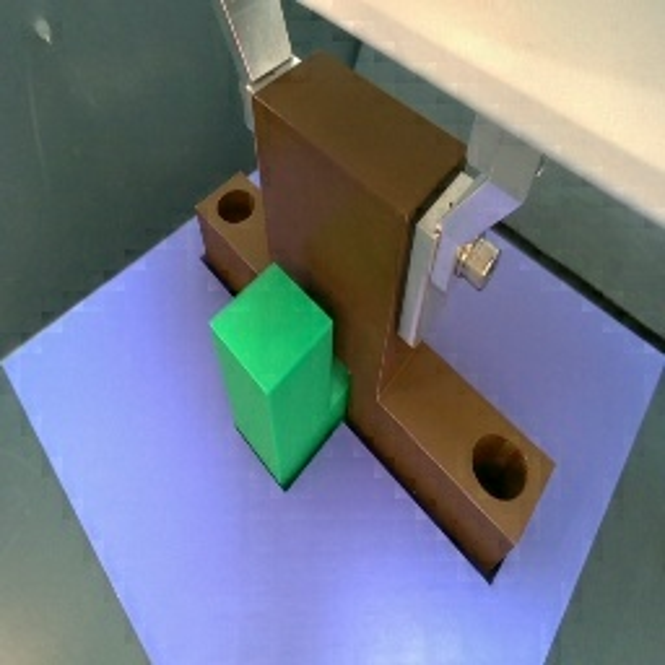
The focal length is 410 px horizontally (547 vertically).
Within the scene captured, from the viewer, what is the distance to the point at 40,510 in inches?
8.33

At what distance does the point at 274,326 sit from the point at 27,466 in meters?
0.181

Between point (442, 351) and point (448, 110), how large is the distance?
0.195 m

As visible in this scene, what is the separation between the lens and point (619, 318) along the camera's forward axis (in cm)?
27.8

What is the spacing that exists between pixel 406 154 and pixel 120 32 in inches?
8.91

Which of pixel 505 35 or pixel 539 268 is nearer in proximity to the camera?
pixel 505 35

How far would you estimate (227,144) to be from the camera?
32.3cm

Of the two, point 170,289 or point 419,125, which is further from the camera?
point 170,289

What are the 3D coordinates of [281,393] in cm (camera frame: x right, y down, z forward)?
(-1.4, 1.5, 12.8)

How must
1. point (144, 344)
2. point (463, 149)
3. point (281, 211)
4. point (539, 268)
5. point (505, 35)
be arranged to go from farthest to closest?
point (539, 268), point (144, 344), point (281, 211), point (463, 149), point (505, 35)

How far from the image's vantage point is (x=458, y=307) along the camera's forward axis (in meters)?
0.211

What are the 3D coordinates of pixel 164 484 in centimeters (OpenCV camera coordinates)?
(-6.5, 4.7, 16.5)

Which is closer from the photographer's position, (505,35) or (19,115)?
(505,35)

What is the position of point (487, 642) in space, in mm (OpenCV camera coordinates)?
(57, 82, 141)

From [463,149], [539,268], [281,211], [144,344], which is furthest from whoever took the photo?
[539,268]

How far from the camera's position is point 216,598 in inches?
5.74

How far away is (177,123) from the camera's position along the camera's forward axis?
29.0 cm

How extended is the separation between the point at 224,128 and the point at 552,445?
0.276 m

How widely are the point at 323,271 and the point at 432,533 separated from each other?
8.8 cm

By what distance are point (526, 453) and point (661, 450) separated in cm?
14.9

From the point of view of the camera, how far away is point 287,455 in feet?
0.502

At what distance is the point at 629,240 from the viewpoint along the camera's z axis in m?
0.270

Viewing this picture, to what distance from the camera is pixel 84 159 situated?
255 millimetres
